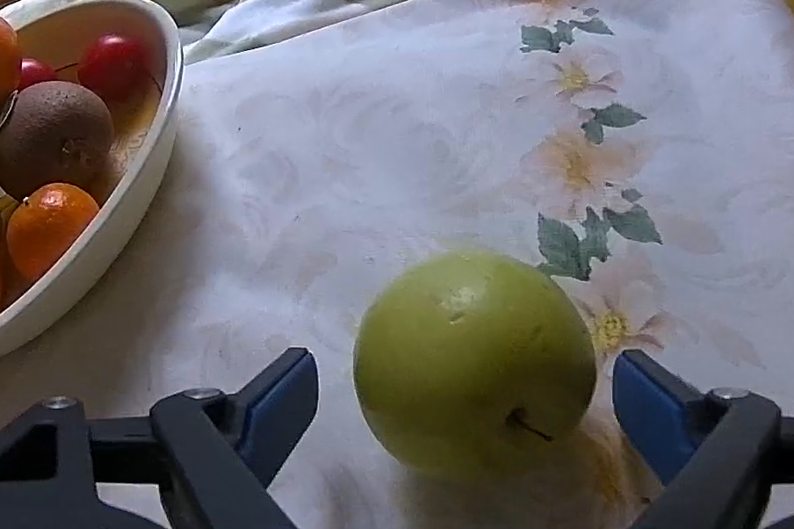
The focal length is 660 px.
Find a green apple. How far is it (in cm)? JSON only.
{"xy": [474, 360], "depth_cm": 11.2}
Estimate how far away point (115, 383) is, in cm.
18.4
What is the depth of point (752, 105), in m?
0.202
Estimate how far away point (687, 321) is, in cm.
16.9
